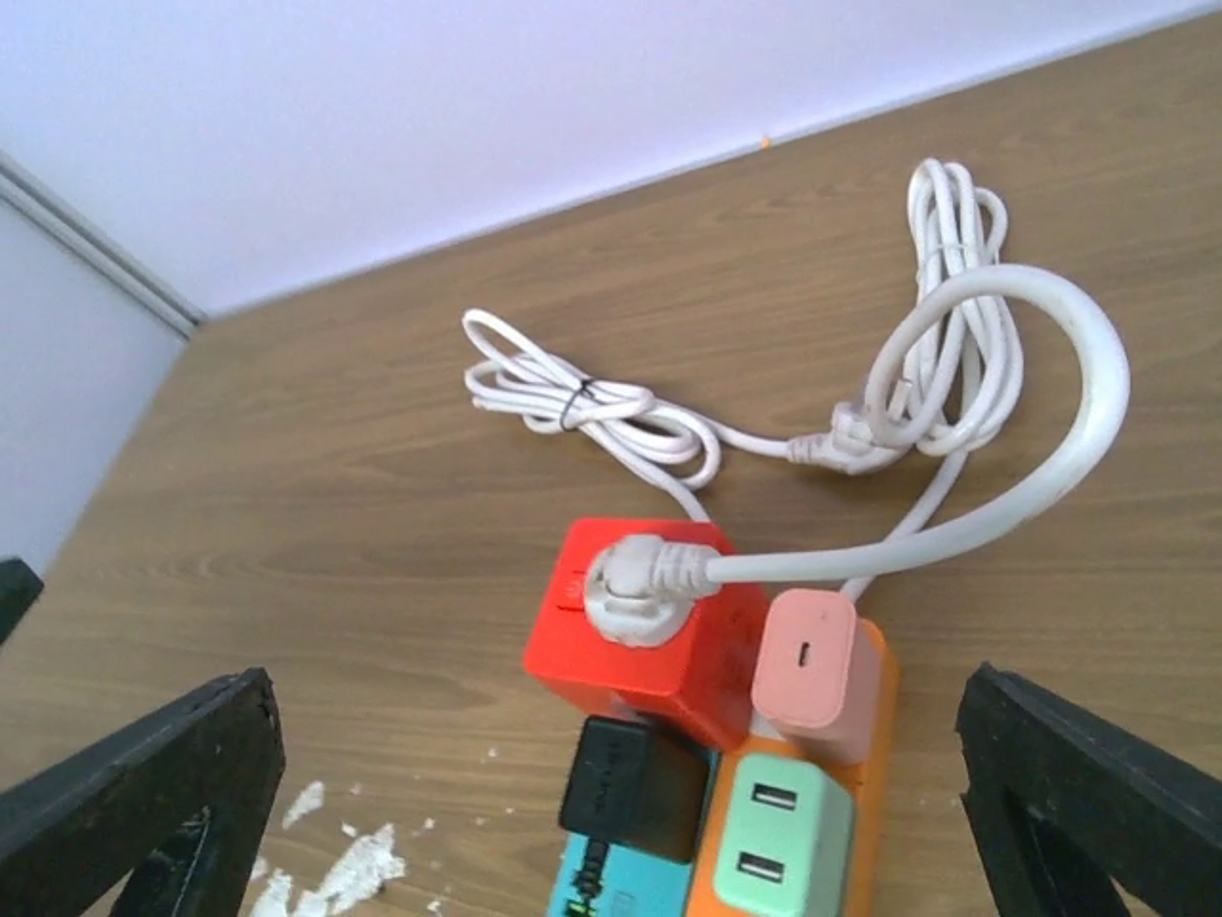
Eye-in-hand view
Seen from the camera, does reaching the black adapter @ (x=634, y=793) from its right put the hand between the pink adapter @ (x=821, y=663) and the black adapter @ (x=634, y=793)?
yes
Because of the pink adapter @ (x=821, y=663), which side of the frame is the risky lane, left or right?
right
